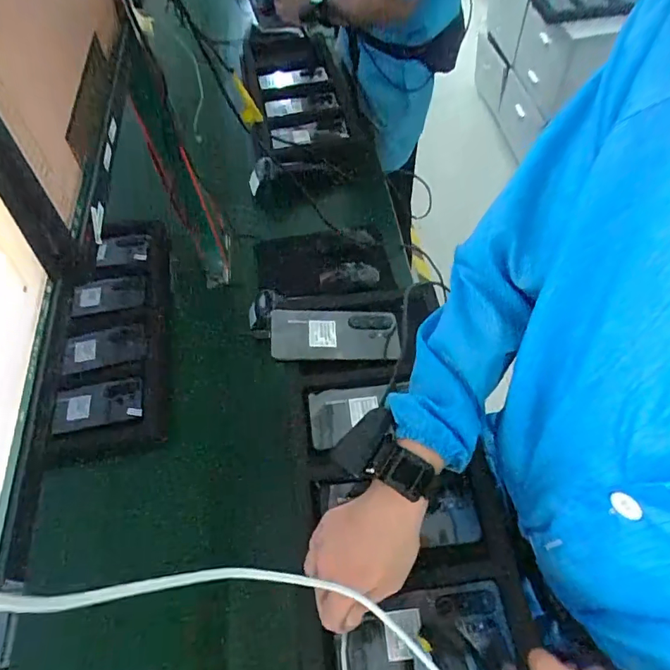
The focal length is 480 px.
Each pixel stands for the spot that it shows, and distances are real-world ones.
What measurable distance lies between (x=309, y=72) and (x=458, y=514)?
964 millimetres

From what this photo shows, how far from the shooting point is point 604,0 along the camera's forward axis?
110.9cm

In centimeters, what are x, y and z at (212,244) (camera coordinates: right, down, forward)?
(-23.5, -17.3, 91.2)

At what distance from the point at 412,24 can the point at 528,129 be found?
0.980m

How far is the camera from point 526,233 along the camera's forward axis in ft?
1.144

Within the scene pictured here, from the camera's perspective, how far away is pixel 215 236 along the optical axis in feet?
2.970

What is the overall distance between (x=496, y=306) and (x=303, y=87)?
3.017ft

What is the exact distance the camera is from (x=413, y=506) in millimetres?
413

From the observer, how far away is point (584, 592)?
0.378 meters

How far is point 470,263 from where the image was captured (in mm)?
397

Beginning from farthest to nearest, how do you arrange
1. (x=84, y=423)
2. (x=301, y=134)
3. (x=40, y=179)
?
(x=301, y=134), (x=84, y=423), (x=40, y=179)

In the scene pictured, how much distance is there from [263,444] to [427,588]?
237 millimetres

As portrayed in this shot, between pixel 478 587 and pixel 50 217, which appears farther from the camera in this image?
pixel 478 587

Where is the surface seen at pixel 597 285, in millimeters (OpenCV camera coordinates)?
(171, -32, 310)

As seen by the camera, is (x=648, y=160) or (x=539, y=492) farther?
(x=539, y=492)

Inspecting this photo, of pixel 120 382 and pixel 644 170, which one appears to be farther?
pixel 120 382

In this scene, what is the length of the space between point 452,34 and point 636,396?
0.921 metres

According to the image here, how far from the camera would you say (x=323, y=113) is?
100.6 centimetres

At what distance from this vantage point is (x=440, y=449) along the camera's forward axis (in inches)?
16.45

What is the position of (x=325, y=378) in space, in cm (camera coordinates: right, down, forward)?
(-1.3, 5.6, 60.7)

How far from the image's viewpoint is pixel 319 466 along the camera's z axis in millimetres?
551

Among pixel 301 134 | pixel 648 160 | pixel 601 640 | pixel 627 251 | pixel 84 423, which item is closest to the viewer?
pixel 648 160
